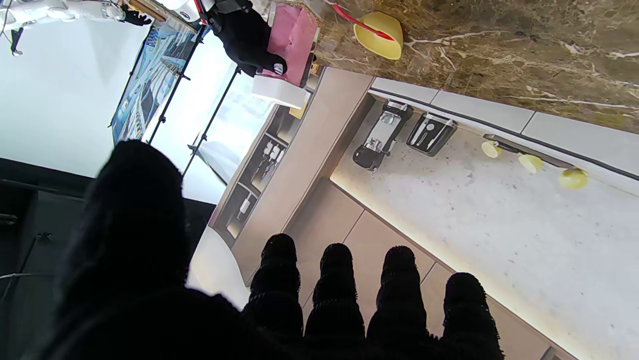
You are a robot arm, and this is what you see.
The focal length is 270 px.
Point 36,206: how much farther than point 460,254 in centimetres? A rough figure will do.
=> About 252 centimeters.
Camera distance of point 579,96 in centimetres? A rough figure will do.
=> About 40 centimeters.
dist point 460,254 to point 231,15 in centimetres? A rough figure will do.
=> About 62 centimeters.
